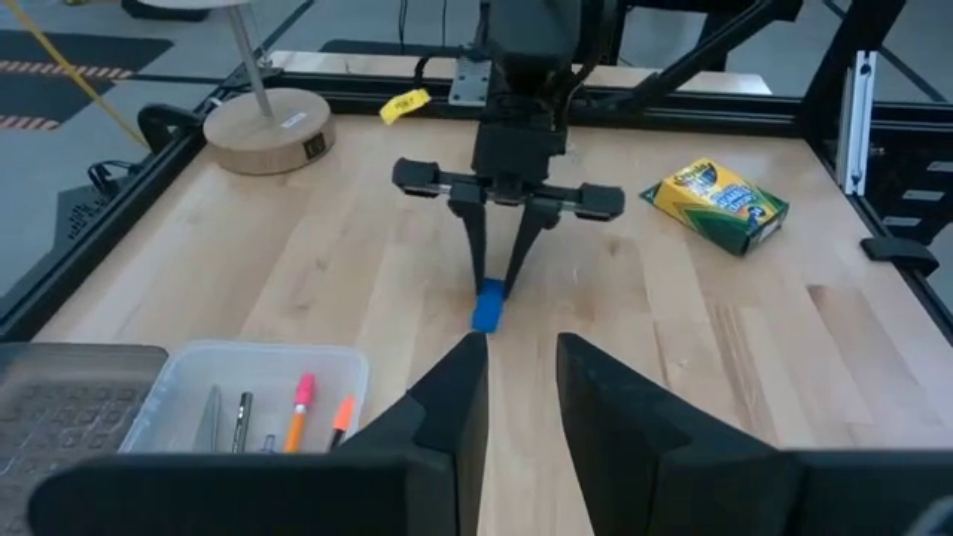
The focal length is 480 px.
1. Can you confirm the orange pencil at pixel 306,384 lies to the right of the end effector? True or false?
False
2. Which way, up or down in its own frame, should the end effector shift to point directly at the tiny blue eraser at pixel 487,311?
Down
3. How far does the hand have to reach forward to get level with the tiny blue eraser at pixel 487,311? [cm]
26.0 centimeters
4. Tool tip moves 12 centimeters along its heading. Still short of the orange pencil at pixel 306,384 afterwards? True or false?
True
